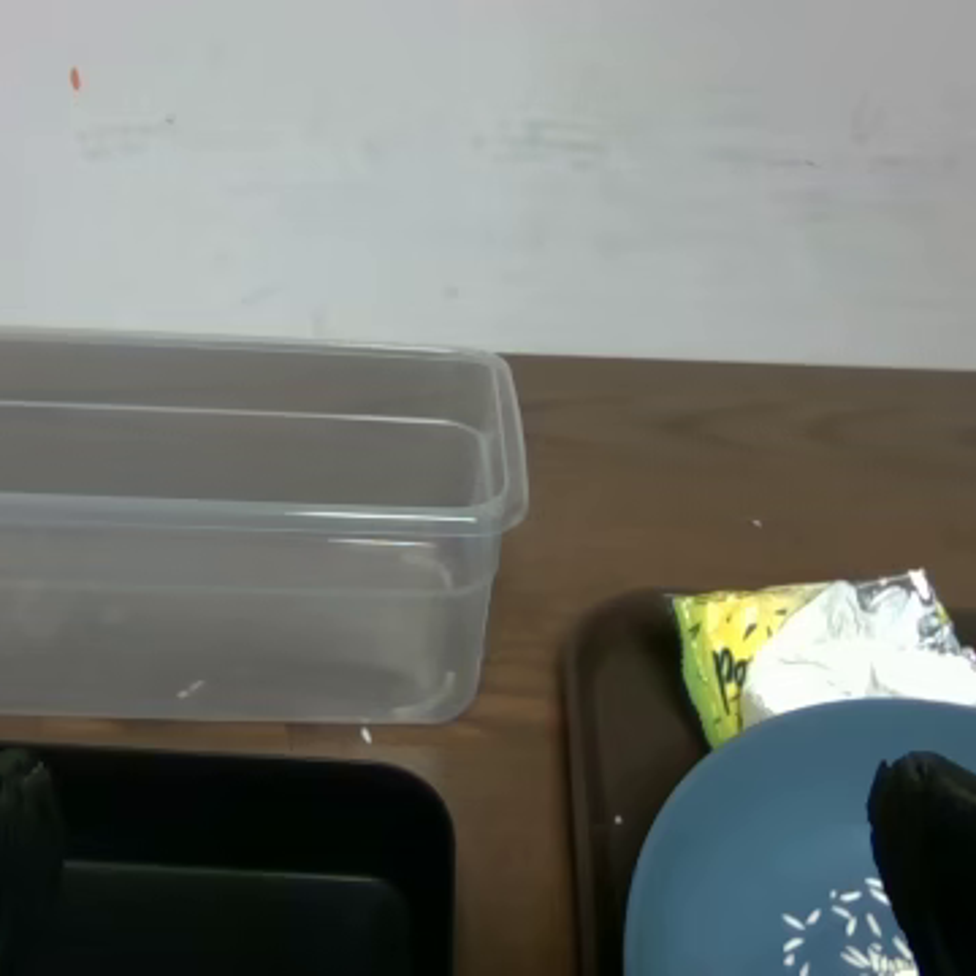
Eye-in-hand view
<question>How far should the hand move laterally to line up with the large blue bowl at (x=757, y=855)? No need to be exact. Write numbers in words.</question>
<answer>nine centimetres to the right</answer>
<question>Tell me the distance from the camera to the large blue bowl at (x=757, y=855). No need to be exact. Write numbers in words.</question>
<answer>twenty-six centimetres</answer>
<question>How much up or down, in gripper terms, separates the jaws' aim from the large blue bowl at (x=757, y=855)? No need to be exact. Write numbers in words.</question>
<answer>fourteen centimetres down</answer>
